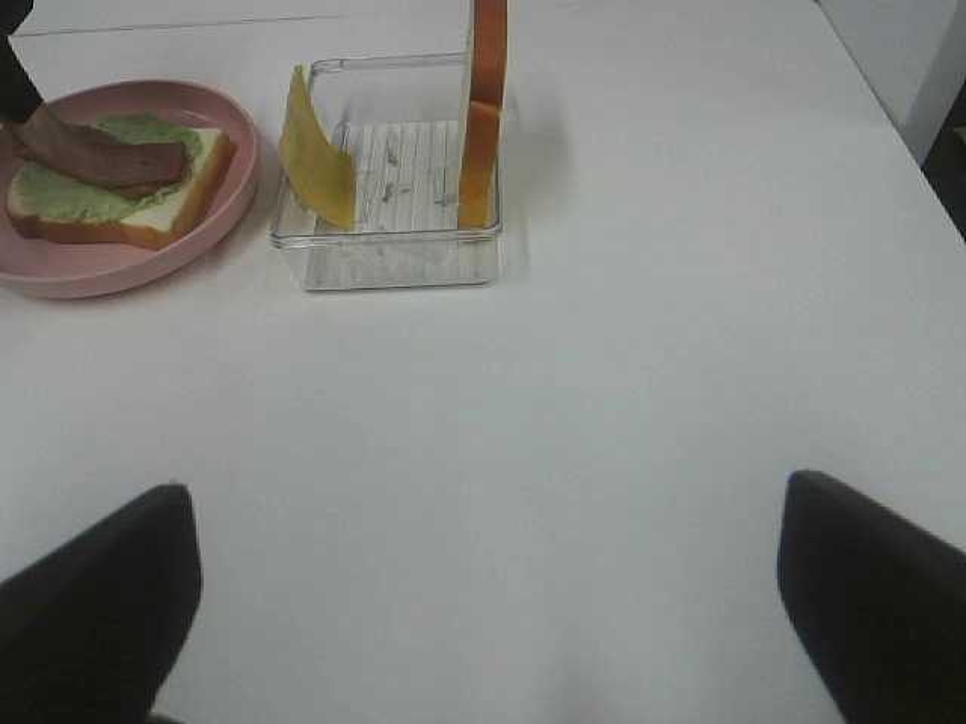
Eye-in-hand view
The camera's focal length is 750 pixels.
Distance between end-effector fingertips and the bread slice near (x=159, y=225)?
about 42.2 cm
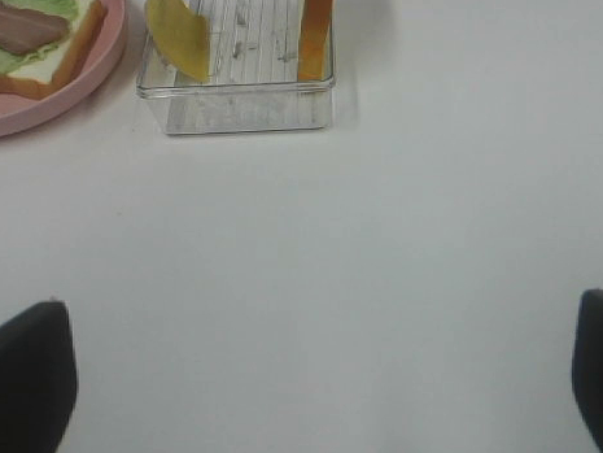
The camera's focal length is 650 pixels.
Distance between end-effector fingertips and the bread slice near (x=40, y=78)?
about 42.3 cm
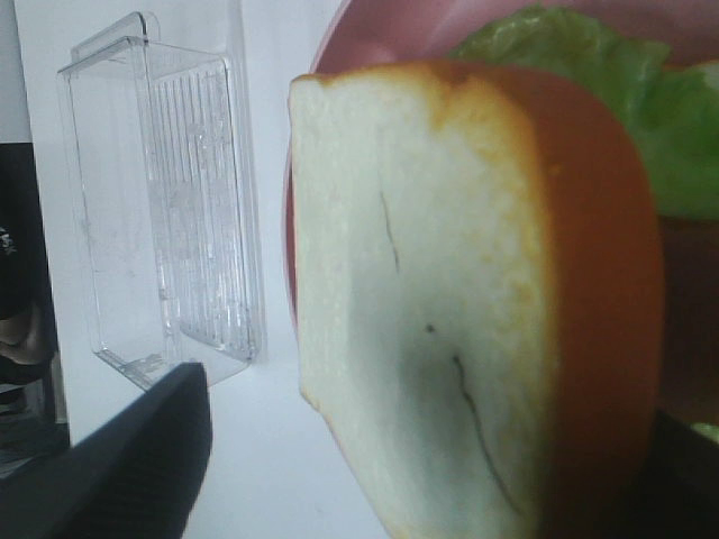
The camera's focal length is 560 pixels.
Distance between end-effector fingertips and the lettuce leaf near (x=667, y=107)?
about 9.1 cm
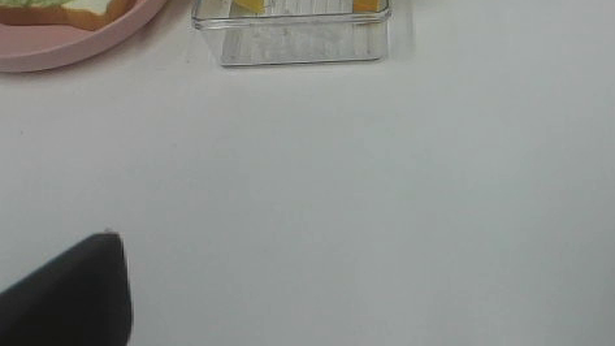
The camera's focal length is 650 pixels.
Distance between end-effector fingertips and the bread slice near (x=95, y=9)?
about 42.2 cm
